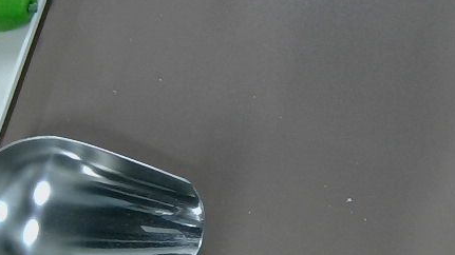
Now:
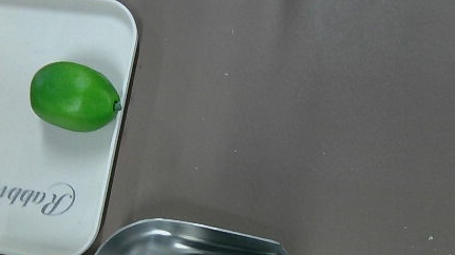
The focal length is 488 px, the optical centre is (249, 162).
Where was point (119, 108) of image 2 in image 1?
[35, 9]
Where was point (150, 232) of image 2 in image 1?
[50, 151]
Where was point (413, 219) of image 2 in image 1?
[334, 178]
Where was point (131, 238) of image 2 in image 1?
[27, 155]
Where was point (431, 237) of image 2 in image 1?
[349, 199]
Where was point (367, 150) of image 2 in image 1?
[300, 99]
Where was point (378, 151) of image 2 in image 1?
[311, 102]
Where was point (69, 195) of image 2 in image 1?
out of view
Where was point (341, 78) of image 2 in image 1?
[285, 19]
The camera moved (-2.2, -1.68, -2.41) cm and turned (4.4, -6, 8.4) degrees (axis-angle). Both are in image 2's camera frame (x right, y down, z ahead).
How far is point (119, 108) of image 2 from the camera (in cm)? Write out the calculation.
Match in image 1: (35, 9)
Lens distortion: small
Corrected for the turn = (35, 9) rotated by (-4.4, 6, -8.4) degrees = (81, 82)
Disparity in x = 81 - 119 = -38 px
Pixels from centre = 81 - 249 = -168 px
Depth = (focal length * move right - pixels from centre * move ahead) / disparity = (488 * (-2.2) - (-168) * (-2.41)) / (-38) = (-1073.6 - 404.88) / (-38) = -1478.48 / (-38) = 38.9 cm
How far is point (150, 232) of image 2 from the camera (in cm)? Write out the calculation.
Match in image 1: (50, 151)
Lens distortion: small
Corrected for the turn = (50, 151) rotated by (-4.4, 6, -8.4) degrees = (110, 213)
Disparity in x = 110 - 150 = -40 px
Pixels from centre = 110 - 249 = -139 px
Depth = (focal length * move right - pixels from centre * move ahead) / disparity = (488 * (-2.2) - (-139) * (-2.41)) / (-40) = (-1073.6 - 334.99) / (-40) = -1408.59 / (-40) = 35.2 cm
